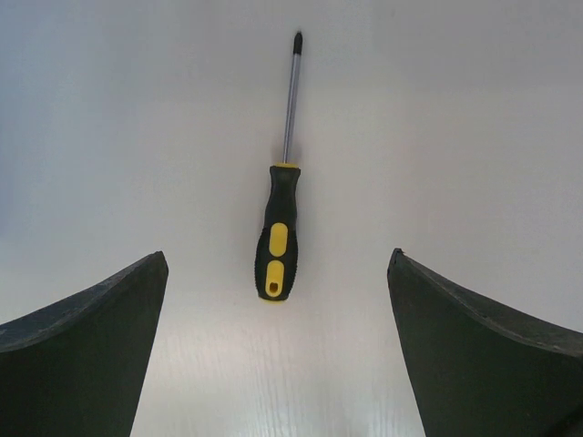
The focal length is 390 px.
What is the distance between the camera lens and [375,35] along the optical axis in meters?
0.223

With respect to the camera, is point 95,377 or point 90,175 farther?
point 90,175

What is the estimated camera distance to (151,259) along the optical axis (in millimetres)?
134

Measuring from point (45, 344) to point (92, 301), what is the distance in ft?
0.081

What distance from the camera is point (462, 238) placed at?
24.9 centimetres

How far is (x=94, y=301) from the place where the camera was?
95 millimetres

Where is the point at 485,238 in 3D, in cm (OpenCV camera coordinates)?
(12.2, 1.3, 24.9)

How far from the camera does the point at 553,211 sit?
245 mm

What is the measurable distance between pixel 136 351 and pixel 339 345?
174 millimetres

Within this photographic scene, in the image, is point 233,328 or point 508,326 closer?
point 508,326

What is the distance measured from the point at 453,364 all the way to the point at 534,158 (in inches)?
7.58

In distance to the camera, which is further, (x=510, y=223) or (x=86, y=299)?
(x=510, y=223)

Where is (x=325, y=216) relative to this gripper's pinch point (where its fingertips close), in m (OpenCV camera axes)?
(0.027, -0.018, 0.096)

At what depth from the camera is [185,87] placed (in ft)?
0.751

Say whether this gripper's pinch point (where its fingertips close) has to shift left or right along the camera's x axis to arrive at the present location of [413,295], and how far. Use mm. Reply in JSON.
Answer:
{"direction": "right", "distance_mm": 44}

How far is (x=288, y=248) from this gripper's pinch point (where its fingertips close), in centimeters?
7.8

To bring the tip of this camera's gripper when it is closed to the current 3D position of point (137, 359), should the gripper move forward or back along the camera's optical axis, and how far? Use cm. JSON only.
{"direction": "back", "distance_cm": 3.2}

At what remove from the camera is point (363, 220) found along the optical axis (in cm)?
24.6

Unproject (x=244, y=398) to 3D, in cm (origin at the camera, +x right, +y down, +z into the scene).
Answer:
(-3.3, 12.6, 27.2)

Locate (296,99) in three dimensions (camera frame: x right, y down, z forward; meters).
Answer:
(0.003, -0.070, 0.230)

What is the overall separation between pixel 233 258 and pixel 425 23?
179 mm

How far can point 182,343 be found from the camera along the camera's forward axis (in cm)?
26.4

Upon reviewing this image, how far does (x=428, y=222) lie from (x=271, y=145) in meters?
0.108

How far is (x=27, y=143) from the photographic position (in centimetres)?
23.5

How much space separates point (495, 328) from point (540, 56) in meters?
0.211
